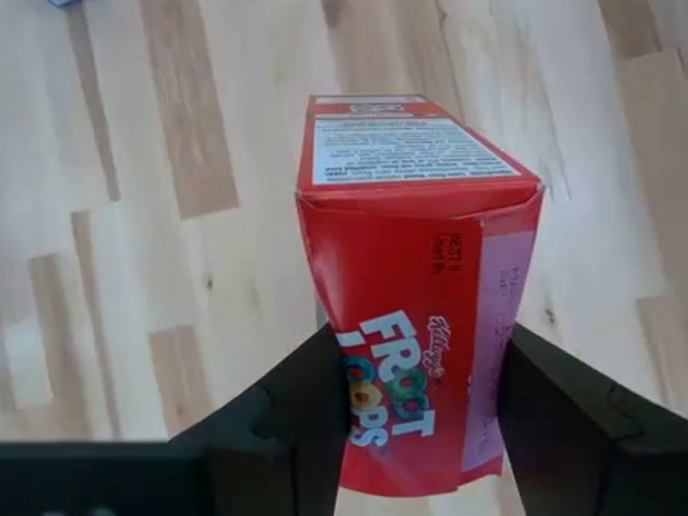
> What distance is point 310,30 from the camera at?
I'd estimate 34.7cm.
> Estimate the distance between the camera and point 170,258.
Depth: 36.8cm.
> From the viewpoint of this shot, is point 317,87 under 20cm away? Reply YES or NO.
NO
> depth of point 22,167 relative to point 556,110, how much more
I'd say 8.0cm.
> Tell me how far into the scene point 528,176 sits, measured from the camera.
That's 8.5cm.
> From the camera, how far is point 665,325?
The depth is 29.9cm.
